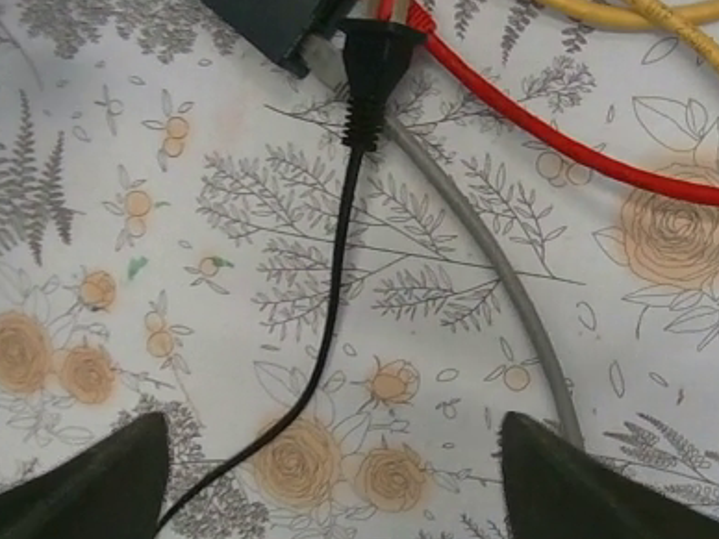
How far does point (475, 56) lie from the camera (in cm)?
26.7

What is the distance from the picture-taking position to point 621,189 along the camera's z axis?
0.25 meters

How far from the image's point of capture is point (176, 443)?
1.026 ft

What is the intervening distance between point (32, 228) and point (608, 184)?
0.808 feet

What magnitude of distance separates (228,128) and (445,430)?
147 millimetres

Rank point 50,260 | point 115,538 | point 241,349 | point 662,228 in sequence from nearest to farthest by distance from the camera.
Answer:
1. point 115,538
2. point 662,228
3. point 241,349
4. point 50,260

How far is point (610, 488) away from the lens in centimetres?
10.2

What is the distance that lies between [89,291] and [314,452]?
12.4 cm

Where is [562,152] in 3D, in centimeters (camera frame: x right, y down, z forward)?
(6.5, -3.7, 23.9)

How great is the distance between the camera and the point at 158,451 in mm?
140

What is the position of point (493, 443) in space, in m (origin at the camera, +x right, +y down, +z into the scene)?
(0.050, 0.066, 0.270)

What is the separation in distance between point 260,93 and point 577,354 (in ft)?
0.51

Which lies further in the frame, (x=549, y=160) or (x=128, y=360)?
(x=128, y=360)

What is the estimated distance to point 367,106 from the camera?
0.825 ft

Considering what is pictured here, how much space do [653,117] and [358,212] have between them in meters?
0.11

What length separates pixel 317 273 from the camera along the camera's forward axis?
289mm

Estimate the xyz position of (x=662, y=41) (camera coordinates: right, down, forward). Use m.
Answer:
(0.099, -0.074, 0.248)

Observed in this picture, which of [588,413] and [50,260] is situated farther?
[50,260]

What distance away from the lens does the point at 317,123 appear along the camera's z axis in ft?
0.94

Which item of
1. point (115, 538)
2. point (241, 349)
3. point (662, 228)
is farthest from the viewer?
point (241, 349)

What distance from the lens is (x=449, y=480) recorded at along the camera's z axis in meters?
0.28

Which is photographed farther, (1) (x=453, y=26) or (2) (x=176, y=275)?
(2) (x=176, y=275)

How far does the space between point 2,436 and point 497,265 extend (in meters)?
0.25
